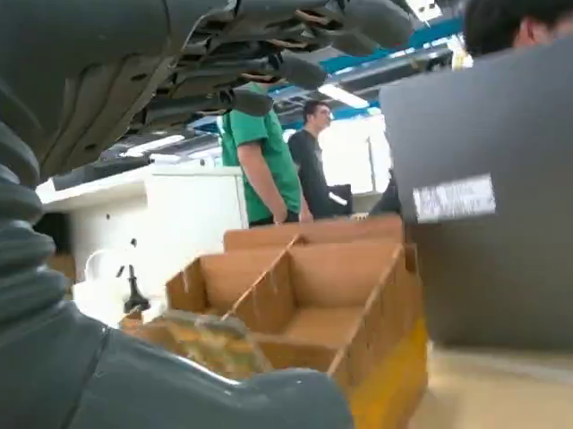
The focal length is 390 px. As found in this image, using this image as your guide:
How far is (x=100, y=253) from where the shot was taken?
0.98m

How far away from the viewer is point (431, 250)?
32.9 cm

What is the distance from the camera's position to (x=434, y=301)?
0.34 meters

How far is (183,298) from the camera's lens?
340 mm

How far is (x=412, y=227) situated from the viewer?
1.094ft

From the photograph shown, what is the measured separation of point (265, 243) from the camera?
14.35 inches

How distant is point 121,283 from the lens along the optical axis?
546 millimetres

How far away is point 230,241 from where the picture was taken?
1.248 feet
